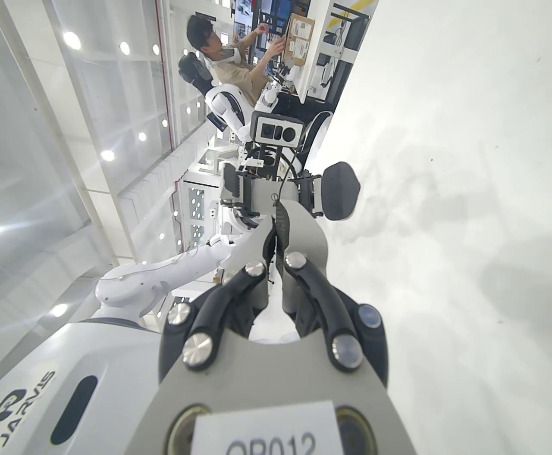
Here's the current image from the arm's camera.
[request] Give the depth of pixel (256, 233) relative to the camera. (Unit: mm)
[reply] roughly 110 millimetres
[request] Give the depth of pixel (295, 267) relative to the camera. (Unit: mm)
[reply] roughly 82 millimetres
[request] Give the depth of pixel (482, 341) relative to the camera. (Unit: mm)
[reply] roughly 131 millimetres
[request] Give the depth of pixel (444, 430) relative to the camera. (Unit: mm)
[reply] roughly 140 millimetres
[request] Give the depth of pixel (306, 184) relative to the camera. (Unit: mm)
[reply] roughly 219 millimetres
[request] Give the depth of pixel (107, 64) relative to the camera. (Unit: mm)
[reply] roughly 3384 millimetres
